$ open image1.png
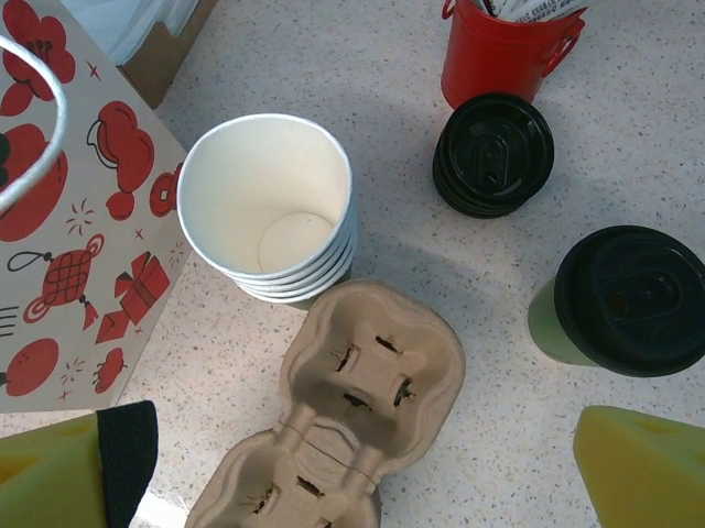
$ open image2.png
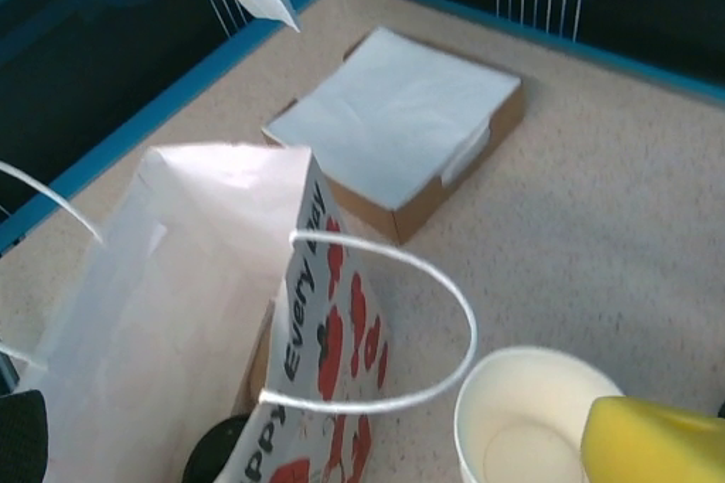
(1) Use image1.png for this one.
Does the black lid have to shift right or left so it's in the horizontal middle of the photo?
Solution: left
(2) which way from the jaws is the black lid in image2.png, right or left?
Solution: left
